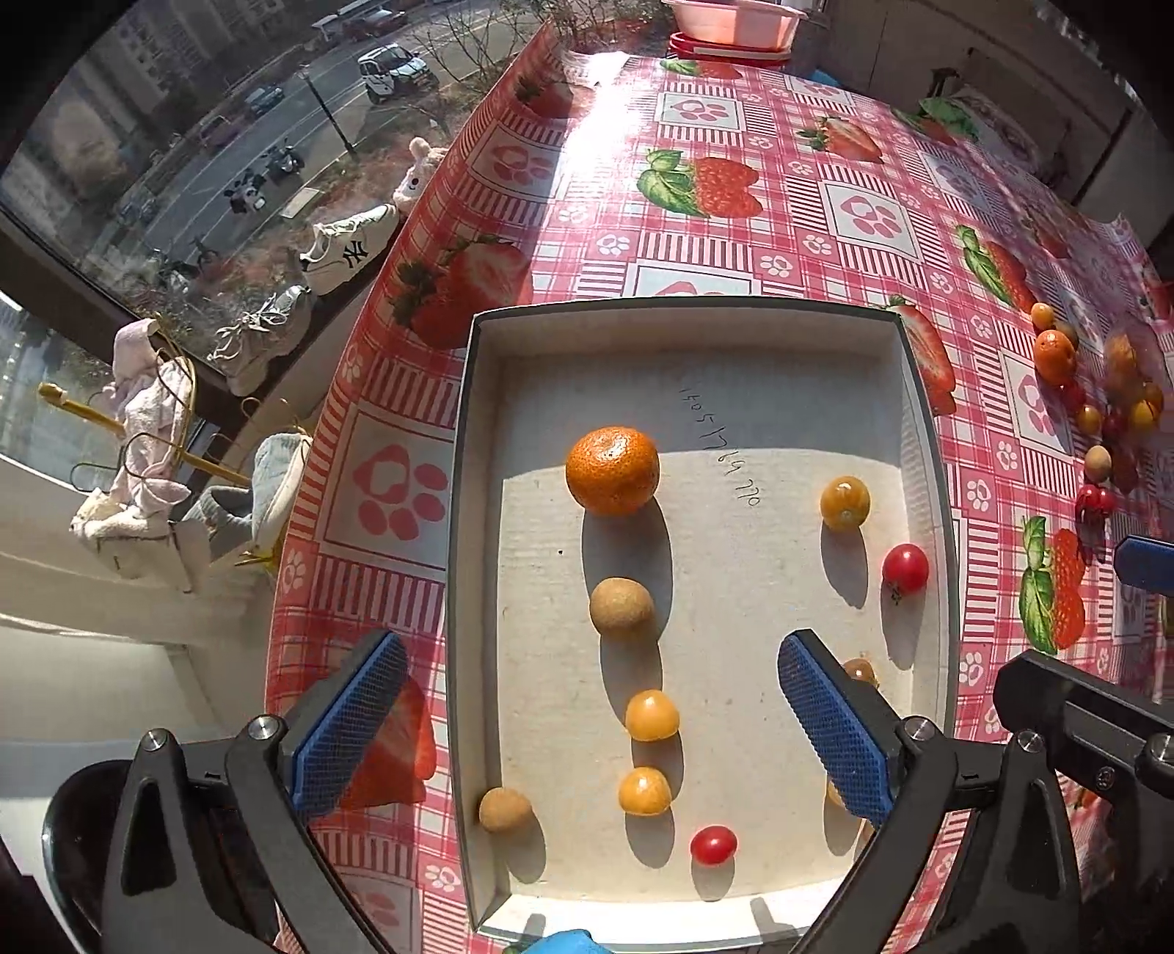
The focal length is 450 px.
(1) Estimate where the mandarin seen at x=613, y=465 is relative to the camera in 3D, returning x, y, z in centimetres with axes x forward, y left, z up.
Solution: (16.9, -0.8, 1.3)
